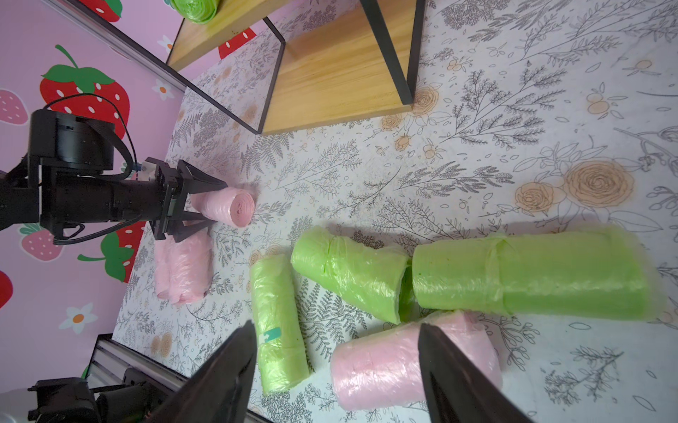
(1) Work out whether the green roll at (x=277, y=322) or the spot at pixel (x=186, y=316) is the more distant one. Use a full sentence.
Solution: Checking the green roll at (x=277, y=322) against the spot at pixel (x=186, y=316), the farther from the camera turns out to be the spot at pixel (x=186, y=316).
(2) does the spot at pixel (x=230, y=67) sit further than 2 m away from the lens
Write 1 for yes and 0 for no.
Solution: 0
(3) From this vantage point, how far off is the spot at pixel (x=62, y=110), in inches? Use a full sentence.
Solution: The camera sees the spot at pixel (x=62, y=110) at a depth of 23 in.
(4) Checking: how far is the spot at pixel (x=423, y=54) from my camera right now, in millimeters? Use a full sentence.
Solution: Relative to the camera, the spot at pixel (x=423, y=54) sits at a depth of 319 mm.
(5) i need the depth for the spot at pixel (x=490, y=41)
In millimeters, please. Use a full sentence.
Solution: In camera coordinates, the spot at pixel (x=490, y=41) has a depth of 276 mm.
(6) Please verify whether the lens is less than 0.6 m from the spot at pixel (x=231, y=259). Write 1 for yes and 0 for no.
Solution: 1
